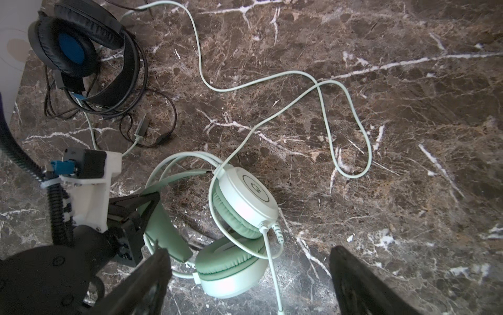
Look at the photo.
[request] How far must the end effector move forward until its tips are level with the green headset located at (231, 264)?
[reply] 6.9cm
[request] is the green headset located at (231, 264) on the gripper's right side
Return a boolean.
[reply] false
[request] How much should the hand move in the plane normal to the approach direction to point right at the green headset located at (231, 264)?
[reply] 2.1cm left, 11.0cm down
